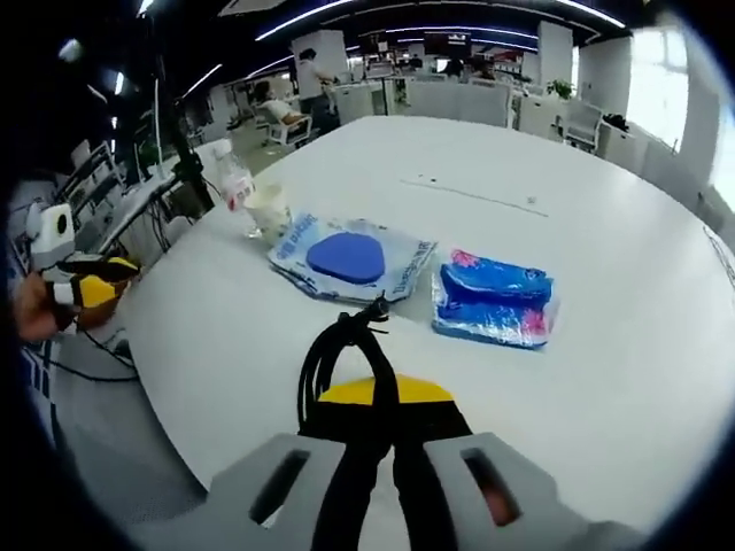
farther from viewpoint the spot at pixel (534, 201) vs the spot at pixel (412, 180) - The spot at pixel (412, 180)
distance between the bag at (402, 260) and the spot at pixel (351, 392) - 8 inches
